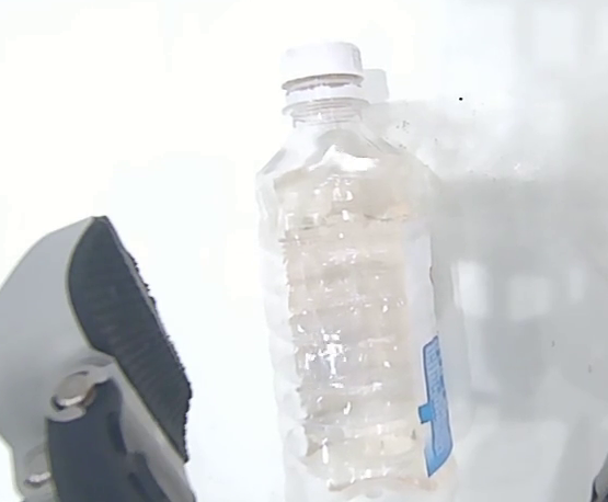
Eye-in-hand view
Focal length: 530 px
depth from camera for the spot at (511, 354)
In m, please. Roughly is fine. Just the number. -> 0.22
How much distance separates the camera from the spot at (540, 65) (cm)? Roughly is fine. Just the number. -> 20
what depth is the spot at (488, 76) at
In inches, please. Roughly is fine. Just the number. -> 8
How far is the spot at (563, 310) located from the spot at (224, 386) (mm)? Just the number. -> 160
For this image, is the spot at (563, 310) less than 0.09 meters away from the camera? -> No.
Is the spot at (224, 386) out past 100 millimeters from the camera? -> Yes.
